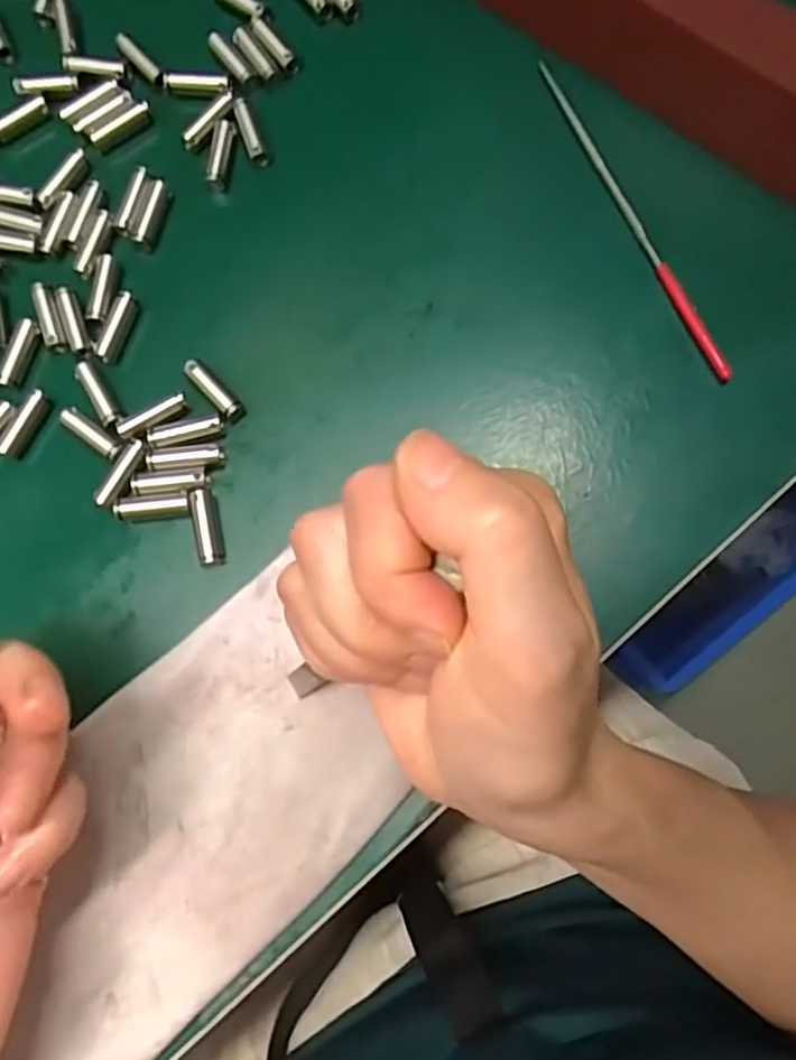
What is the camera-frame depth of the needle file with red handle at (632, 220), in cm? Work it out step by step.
Edges: (537, 65), (728, 382)
Physical size parallel to the image plane ≈ 12.8 cm
Size in pixels = sqrt((728 - 537)^2 + (382 - 65)^2) = 370 px
Focal length ≈ 740 px
Distance = focal length * physical size / size in pixels = 740 * 12.8 / 370 = 25.6 cm
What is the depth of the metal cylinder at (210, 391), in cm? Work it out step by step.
Edges: (188, 360), (239, 419)
Physical size parallel to the image plane ≈ 2.7 cm
Size in pixels = sqrt((239 - 188)^2 + (419 - 360)^2) = 78 px
Distance = focal length * physical size / size in pixels = 740 * 2.7 / 78 = 25.6 cm
